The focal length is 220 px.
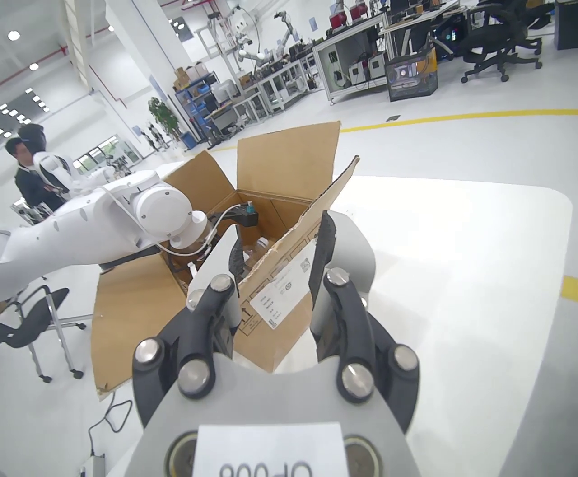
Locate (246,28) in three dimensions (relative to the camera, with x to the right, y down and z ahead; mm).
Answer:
(-802, -5030, 5061)

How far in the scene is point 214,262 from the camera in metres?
0.102

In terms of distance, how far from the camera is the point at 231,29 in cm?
501.2

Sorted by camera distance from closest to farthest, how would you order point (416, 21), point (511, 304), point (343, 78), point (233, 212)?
1. point (511, 304)
2. point (233, 212)
3. point (416, 21)
4. point (343, 78)

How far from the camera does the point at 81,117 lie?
5.621 meters

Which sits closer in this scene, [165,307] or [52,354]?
[165,307]

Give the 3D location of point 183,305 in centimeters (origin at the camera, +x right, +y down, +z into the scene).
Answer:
(-13.2, 10.0, 29.6)

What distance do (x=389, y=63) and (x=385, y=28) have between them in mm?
449

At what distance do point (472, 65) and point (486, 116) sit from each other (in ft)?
4.945

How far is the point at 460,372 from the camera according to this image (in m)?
0.241

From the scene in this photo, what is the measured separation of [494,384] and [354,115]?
3133mm

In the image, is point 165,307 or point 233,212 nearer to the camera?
point 165,307

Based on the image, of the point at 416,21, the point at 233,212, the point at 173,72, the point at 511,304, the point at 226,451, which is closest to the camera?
the point at 226,451

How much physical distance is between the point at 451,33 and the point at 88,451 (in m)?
5.386

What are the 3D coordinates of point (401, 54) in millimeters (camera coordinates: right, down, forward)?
(1478, -2147, 2433)

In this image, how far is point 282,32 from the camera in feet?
15.993

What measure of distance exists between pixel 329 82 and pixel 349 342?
4257 millimetres

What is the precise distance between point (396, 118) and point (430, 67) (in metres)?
0.696

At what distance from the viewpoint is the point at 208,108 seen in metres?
5.132

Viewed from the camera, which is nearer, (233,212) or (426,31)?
(233,212)

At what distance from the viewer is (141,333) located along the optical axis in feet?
0.847

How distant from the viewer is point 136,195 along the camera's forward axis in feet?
1.018

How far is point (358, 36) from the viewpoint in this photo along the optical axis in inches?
116.18
